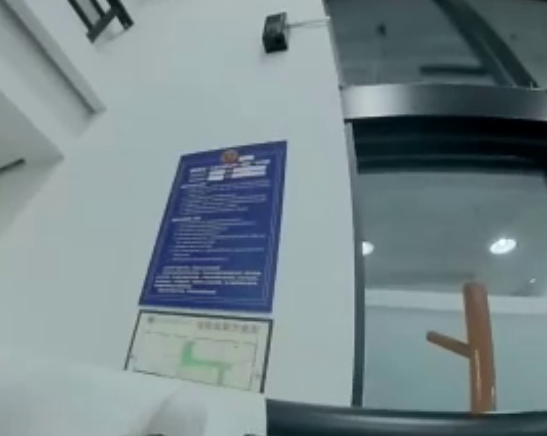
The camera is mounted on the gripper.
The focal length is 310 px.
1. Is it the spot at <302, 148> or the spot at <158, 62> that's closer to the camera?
The spot at <302, 148>
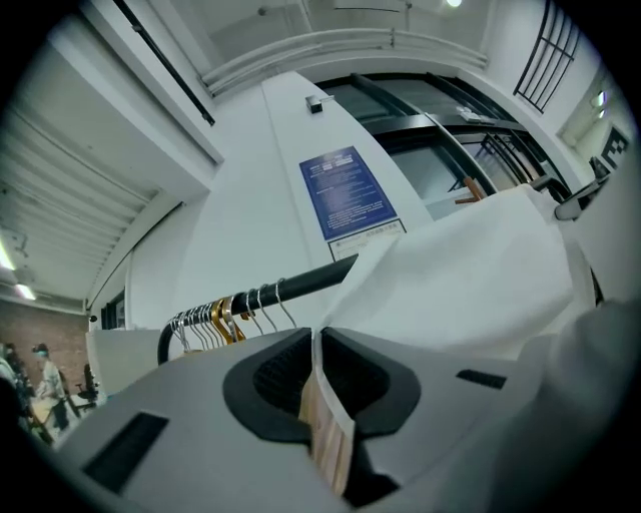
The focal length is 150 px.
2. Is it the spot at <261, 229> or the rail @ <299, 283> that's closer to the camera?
The rail @ <299, 283>
